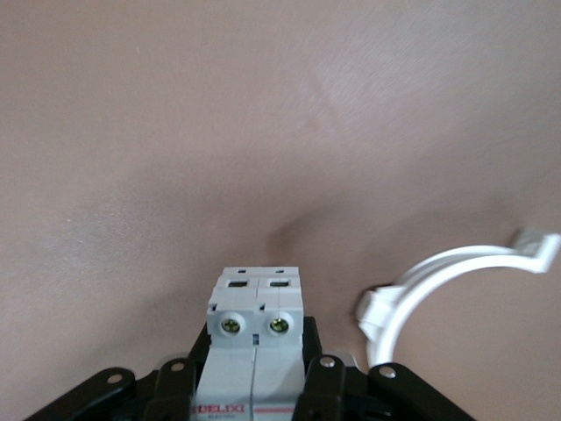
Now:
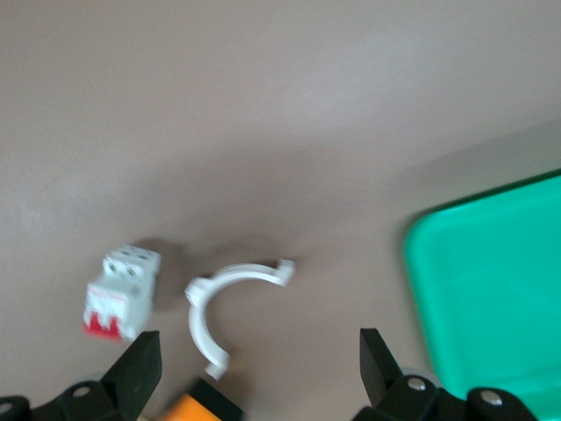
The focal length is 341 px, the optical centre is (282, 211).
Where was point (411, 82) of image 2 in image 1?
out of view
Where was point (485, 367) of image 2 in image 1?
out of view
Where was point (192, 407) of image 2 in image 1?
out of view
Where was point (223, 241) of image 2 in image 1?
[416, 213]
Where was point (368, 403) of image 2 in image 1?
on the gripper
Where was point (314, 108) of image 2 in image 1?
out of view
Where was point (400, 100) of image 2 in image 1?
out of view
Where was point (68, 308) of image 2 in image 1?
hidden
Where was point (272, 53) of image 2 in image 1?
out of view
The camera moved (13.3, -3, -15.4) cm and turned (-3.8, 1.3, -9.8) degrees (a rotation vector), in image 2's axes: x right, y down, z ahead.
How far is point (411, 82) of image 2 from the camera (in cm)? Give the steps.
Match in image 1: out of view, so can't triangulate
Depth by eye ≈ 30.3 cm
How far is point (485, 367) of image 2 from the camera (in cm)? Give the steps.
Match in image 1: out of view, so can't triangulate
Depth by eye ≈ 37.3 cm
